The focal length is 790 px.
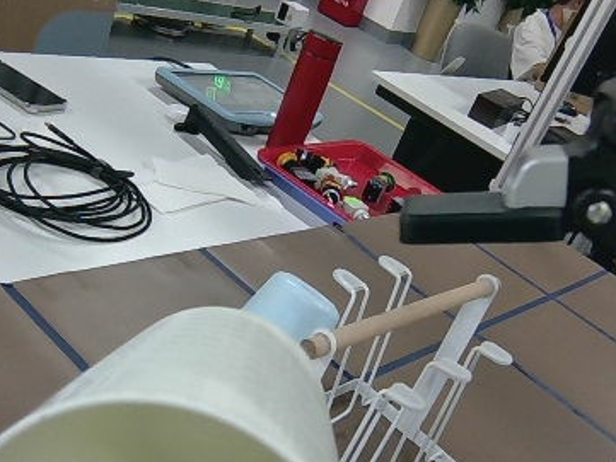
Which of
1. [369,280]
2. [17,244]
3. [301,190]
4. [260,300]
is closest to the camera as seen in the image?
[260,300]

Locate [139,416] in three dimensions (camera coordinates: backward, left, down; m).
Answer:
(-0.192, 0.041, 0.046)

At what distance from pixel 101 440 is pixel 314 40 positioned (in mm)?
1194

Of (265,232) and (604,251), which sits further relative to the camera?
(265,232)

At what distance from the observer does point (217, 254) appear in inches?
34.66

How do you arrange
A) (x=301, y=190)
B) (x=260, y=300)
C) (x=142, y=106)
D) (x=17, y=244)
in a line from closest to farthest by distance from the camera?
(x=260, y=300) → (x=17, y=244) → (x=301, y=190) → (x=142, y=106)

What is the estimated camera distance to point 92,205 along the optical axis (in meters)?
1.002

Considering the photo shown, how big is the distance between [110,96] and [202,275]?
0.641m

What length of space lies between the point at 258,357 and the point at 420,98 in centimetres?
200.5

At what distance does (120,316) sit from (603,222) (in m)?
0.590

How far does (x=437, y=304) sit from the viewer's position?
23.08 inches

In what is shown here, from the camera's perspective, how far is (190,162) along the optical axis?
1.246 metres

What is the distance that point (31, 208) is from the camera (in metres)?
0.943

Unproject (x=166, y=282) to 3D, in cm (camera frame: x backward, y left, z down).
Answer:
(-79.5, 14.3, 5.2)

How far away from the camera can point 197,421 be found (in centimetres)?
20.3

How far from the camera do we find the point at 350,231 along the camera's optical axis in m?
1.065

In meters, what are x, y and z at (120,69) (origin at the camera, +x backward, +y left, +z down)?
(-1.493, 0.352, -0.303)

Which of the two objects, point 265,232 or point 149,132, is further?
point 149,132

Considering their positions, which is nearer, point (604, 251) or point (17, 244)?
point (604, 251)

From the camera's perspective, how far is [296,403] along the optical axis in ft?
0.544

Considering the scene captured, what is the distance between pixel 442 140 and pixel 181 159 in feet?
3.392

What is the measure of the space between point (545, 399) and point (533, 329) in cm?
15.7

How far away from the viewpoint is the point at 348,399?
730mm
